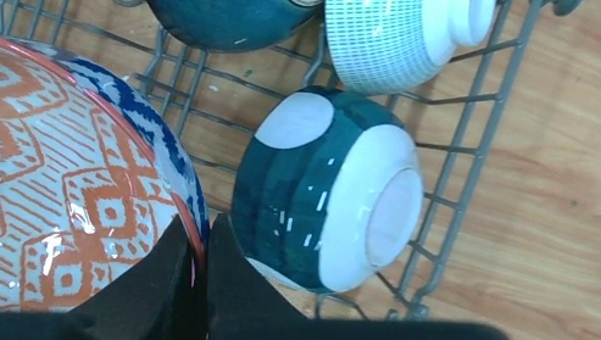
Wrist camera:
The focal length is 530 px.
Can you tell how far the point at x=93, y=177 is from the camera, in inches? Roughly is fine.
I'd estimate 7 in.
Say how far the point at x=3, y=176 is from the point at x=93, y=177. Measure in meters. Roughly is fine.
My estimate is 0.03 m.
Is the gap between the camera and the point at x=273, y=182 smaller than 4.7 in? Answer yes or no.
no
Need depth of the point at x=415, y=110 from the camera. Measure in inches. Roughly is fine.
The depth is 14 in.
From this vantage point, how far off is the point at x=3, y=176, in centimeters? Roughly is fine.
Looks like 17 cm.
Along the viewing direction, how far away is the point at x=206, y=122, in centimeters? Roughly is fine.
The point at x=206, y=122 sits about 35 cm away.
